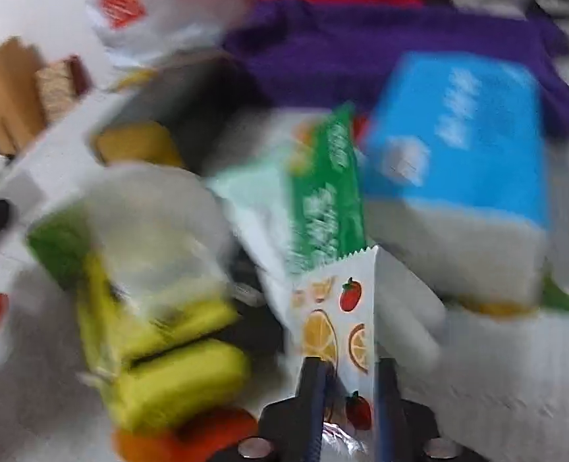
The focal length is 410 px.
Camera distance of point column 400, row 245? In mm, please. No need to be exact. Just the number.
170
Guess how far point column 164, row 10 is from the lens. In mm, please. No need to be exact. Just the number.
481
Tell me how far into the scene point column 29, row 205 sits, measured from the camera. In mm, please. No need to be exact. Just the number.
227
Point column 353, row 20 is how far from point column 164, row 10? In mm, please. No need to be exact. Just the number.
254
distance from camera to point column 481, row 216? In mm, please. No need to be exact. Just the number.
141
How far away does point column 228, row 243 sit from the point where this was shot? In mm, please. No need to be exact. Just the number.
218
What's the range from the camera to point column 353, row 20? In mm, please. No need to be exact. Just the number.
449
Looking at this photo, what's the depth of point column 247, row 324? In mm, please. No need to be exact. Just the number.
173
